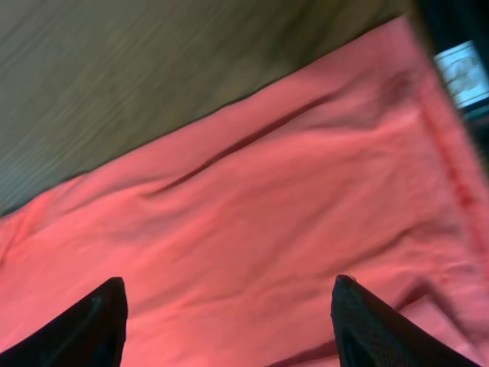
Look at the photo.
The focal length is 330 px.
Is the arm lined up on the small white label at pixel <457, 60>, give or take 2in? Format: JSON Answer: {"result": false}
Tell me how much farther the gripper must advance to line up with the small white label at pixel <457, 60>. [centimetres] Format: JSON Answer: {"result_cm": 14.2}
